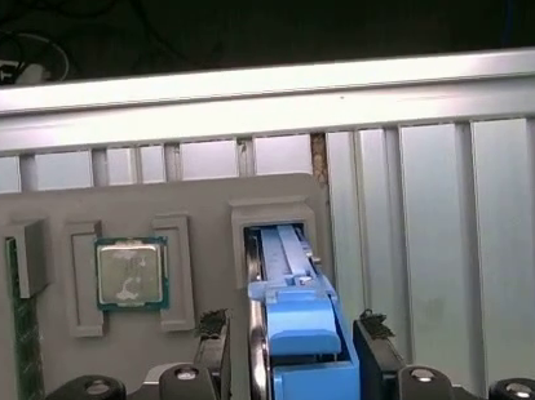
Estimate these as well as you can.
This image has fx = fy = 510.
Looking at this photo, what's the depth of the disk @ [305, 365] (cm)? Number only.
11.9

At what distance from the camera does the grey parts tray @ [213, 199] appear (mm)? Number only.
268

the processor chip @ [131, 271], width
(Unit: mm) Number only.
36

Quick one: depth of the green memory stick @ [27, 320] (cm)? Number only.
25.6

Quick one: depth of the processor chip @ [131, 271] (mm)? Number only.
255

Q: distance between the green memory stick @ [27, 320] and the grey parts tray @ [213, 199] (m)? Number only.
0.112

